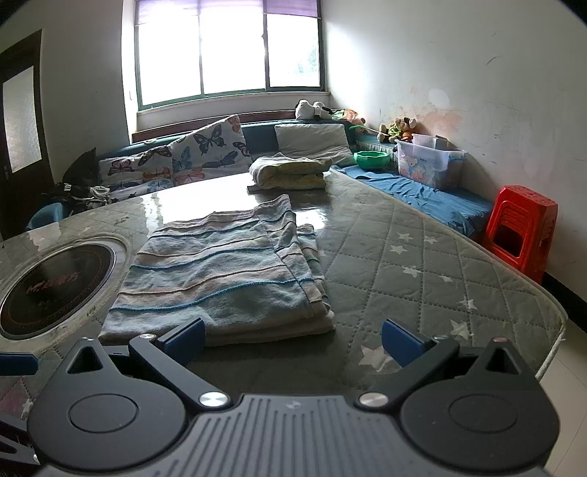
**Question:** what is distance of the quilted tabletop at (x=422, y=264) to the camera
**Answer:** ~11.3 inches

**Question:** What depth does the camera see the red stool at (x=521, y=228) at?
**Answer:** ~34.9 inches

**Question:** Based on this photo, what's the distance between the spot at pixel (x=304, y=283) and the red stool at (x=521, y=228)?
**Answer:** ~47.6 inches

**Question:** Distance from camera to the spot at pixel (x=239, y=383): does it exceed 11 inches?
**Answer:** no

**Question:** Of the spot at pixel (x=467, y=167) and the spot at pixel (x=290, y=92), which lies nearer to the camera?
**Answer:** the spot at pixel (x=467, y=167)

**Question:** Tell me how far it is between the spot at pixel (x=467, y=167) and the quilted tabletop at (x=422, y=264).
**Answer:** ~61.7 inches

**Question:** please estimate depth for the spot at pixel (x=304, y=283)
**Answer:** ~8.4 inches

